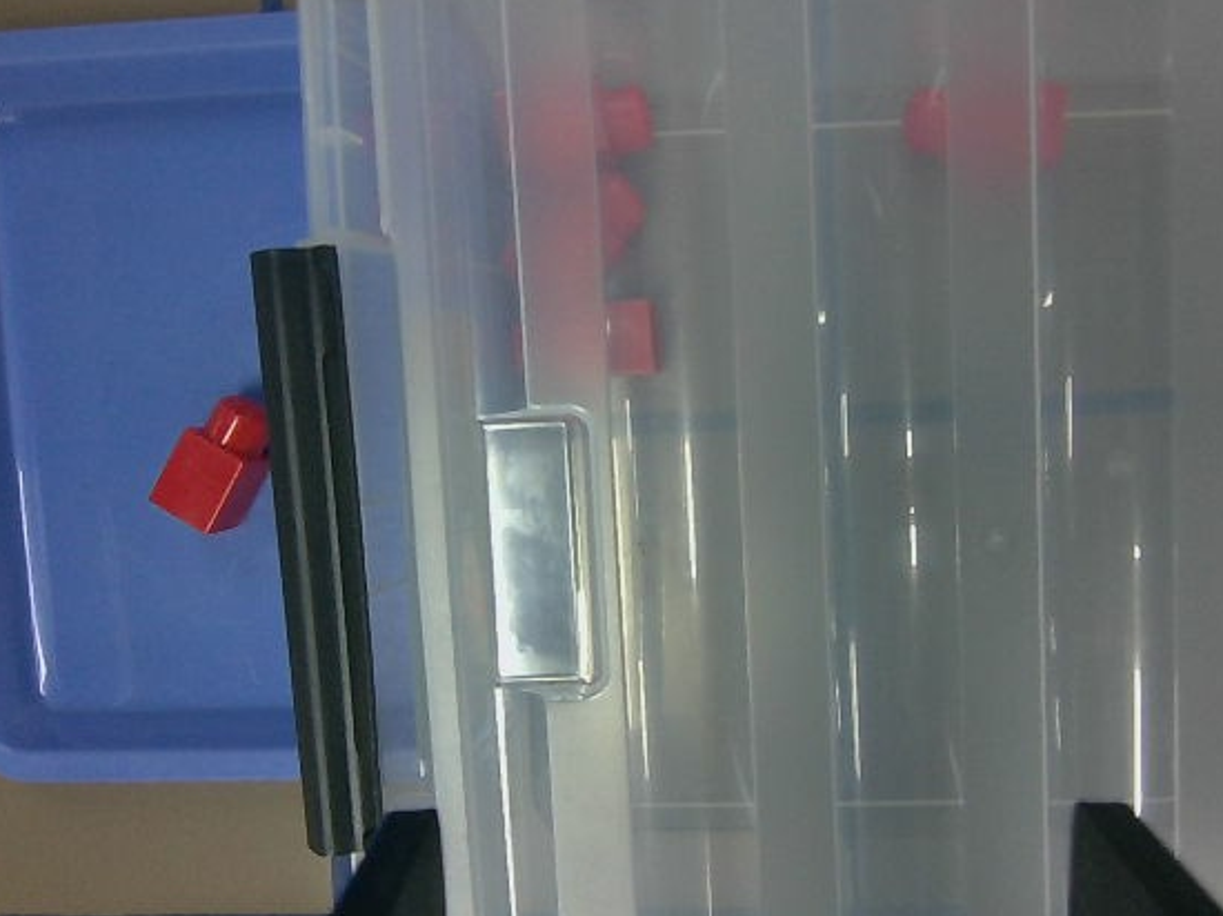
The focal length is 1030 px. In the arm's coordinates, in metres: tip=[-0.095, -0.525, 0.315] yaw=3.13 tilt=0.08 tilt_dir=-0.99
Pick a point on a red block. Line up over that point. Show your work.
Red block: at (210, 463)
Spot straight below the gripper: (733, 548)
Offset right in the picture ≈ -0.228 m
Offset up in the picture ≈ 0.044 m
Picture right, in the arm's axes = (cos(yaw), sin(yaw)) = (cos(3.13), sin(3.13)) = (-1.000, 0.012)
Picture up, in the arm's axes = (-sin(yaw), cos(yaw)) = (-0.012, -1.000)
Move = offset right × picture right + offset up × picture up = -0.228 × (-1.000, 0.012) + 0.044 × (-0.012, -1.000) = (0.227, -0.047) m
Goal = tip + move = (-0.095, -0.525) + (0.227, -0.047) = (0.132, -0.572) m
Distance to move = √(0.227² + (-0.047)²) = 0.232 m
Lined up before moving (within 0.02 m)? 0.232 ≥ 0.02, so no
